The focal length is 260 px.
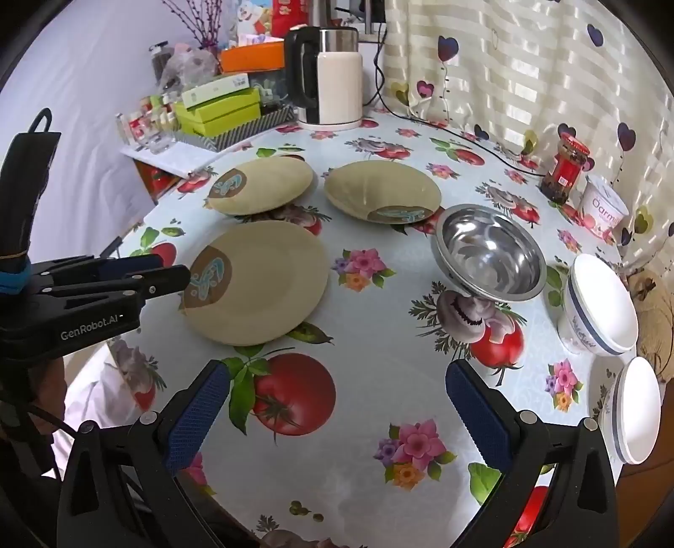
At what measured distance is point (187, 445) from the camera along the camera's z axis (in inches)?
2.54

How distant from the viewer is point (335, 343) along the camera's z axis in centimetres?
21.2

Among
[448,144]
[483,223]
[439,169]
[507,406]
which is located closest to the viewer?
[507,406]

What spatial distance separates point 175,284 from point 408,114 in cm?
65.9

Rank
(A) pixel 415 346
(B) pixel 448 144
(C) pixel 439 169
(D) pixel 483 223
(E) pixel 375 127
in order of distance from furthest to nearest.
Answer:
(E) pixel 375 127 → (B) pixel 448 144 → (C) pixel 439 169 → (D) pixel 483 223 → (A) pixel 415 346

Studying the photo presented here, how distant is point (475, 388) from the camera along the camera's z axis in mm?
78

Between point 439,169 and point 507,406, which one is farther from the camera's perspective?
point 439,169

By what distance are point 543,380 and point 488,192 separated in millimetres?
294

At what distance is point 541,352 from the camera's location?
19.2 cm

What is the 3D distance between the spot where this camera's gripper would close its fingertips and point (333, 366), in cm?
7.6

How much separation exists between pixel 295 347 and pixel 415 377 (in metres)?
0.101

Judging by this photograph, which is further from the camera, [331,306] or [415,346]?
[331,306]

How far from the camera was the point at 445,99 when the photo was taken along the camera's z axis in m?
0.443

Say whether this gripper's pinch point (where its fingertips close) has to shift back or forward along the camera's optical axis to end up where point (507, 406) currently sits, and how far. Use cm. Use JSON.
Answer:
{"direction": "back", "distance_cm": 6.5}

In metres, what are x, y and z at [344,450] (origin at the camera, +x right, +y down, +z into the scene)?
(0.006, 0.119, 0.161)

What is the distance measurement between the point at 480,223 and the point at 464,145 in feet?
1.079

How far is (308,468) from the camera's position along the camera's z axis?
0.504ft

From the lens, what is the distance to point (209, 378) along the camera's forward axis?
0.282 ft

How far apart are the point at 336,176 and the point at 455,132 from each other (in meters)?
0.395

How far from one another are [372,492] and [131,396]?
0.230 meters

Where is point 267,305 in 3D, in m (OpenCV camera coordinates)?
(-0.062, 0.017, 0.230)

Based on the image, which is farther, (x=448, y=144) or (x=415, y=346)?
(x=448, y=144)

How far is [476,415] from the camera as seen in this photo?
74 millimetres

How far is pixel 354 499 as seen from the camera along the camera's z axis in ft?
0.454

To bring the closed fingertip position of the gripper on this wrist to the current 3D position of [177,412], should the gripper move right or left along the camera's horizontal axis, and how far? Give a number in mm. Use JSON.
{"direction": "left", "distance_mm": 53}

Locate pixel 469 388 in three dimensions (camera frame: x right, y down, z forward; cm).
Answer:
(4.9, 3.7, 8.1)

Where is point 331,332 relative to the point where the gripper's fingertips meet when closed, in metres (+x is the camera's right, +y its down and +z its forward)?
(-0.005, 0.002, 0.088)
